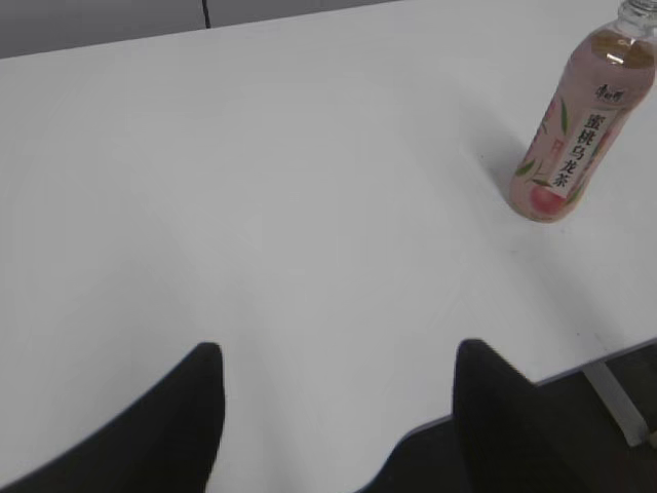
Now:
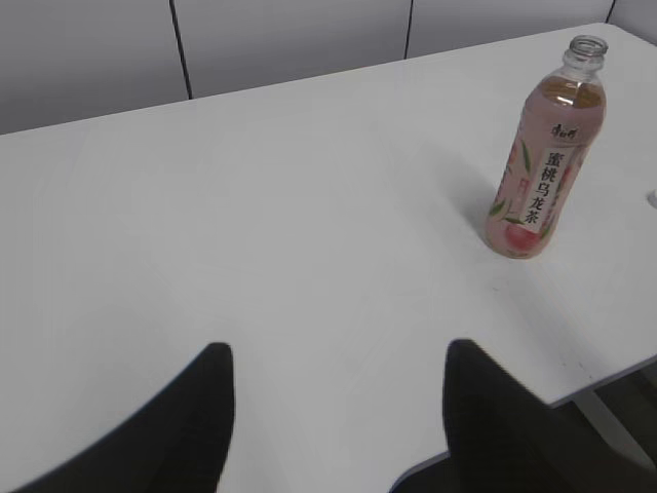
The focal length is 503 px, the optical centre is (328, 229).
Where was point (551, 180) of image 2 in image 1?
[588, 143]
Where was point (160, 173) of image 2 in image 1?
[174, 108]
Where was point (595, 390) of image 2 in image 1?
[607, 361]
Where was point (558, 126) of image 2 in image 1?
[604, 87]
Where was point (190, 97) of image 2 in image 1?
[207, 25]
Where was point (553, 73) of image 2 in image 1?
[606, 26]
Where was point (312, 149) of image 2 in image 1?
[334, 91]
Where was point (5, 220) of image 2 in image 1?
[16, 149]
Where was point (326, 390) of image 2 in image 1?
[336, 345]
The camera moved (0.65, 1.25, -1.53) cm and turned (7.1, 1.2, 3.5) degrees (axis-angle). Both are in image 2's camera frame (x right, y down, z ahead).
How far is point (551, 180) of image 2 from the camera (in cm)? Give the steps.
In image 1: (588, 143)
Lens distortion: small
Corrected for the turn = (588, 143) rotated by (-7.1, -1.2, -3.5) degrees = (567, 192)
Disparity in x = 567 - 551 = 16 px
Pixels from centre = 567 - 328 = 239 px
Depth = (focal length * move right - pixels from centre * move ahead) / disparity = (503 * 0.65 - 239 * (-1.53)) / 16 = (326.95 - (-365.67)) / 16 = 692.62 / 16 = 43.3 cm
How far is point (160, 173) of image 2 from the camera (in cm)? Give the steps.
In image 1: (174, 108)
Lens distortion: small
Corrected for the turn = (174, 108) rotated by (-7.1, -1.2, -3.5) degrees = (161, 181)
Disparity in y = 181 - 173 = 8 px, too small to triangulate
Depth ≈ 59.1 cm
